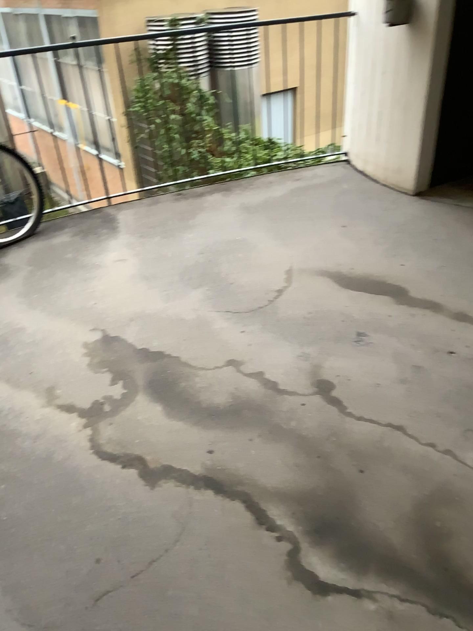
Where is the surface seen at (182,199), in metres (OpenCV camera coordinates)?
(-0.38, -0.78, 3.72)

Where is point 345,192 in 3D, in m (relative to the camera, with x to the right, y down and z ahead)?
(0.76, -0.81, 3.62)

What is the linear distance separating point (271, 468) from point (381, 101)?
9.14 feet

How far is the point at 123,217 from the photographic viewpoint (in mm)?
3496

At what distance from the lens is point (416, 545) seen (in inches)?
56.1

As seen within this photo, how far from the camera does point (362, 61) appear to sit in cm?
372

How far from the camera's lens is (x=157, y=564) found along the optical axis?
55.9 inches

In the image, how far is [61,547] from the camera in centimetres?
148

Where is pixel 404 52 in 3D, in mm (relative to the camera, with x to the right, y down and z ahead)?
(1032, -1572, 3201)

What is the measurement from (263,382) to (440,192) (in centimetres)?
222

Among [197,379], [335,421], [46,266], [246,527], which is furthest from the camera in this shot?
[46,266]

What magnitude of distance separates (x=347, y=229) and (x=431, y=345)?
1.16m

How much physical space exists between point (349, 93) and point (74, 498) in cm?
356

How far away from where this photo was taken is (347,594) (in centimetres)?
133

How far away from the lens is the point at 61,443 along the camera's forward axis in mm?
1803

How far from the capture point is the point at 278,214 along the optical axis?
338cm

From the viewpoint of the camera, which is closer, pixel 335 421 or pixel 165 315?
pixel 335 421

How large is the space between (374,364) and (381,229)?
4.21 ft

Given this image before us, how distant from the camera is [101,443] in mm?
1798

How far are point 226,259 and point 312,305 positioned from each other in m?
0.66

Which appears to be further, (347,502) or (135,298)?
(135,298)

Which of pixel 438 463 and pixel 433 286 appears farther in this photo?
pixel 433 286

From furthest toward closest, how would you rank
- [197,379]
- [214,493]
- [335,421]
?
[197,379], [335,421], [214,493]
